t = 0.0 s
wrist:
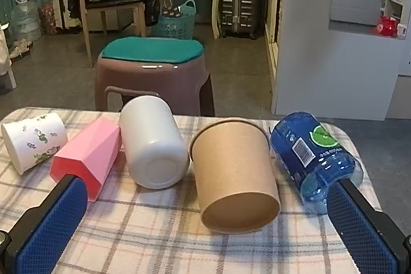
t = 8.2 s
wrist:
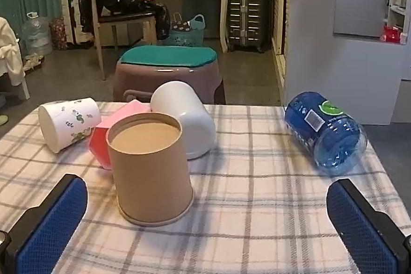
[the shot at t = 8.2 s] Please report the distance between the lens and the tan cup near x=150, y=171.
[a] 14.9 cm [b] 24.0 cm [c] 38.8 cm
b
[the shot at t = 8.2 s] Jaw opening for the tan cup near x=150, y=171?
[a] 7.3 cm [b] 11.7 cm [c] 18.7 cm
a
